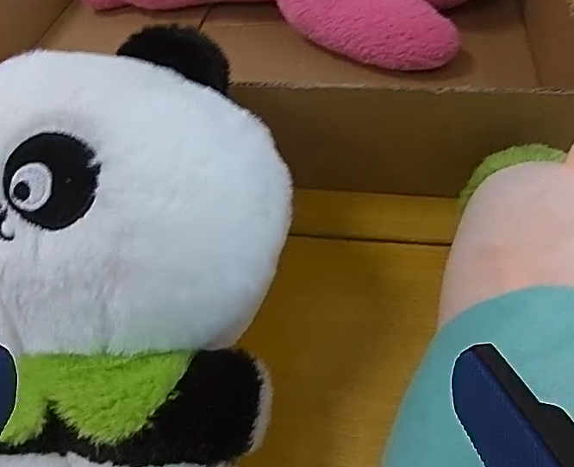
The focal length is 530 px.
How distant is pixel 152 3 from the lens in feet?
1.344

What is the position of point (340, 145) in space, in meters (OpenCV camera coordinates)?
(0.026, -0.042, 0.255)

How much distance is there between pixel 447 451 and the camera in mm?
127

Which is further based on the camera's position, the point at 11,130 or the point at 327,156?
the point at 327,156

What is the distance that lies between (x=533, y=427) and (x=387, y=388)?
149 millimetres

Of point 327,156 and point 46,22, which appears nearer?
point 327,156

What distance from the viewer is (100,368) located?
0.160 meters

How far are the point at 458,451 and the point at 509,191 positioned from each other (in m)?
0.097

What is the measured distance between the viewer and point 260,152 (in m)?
0.179

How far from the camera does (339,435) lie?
8.49 inches

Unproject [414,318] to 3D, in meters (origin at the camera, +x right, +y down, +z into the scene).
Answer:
(0.060, 0.040, 0.243)

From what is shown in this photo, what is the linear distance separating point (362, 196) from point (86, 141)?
0.543ft

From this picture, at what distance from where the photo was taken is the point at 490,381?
0.096 m

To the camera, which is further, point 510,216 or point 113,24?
point 113,24

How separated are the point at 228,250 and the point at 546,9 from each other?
0.267 metres

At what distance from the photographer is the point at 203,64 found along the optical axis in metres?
0.201

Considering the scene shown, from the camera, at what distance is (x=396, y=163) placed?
0.260 metres

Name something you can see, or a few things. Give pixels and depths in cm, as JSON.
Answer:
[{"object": "pink-and-teal plush", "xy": [552, 331], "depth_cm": 13.3}, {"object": "panda plush", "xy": [104, 253], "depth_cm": 15.1}, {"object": "shallow cardboard box", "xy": [414, 123], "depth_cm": 23.1}]
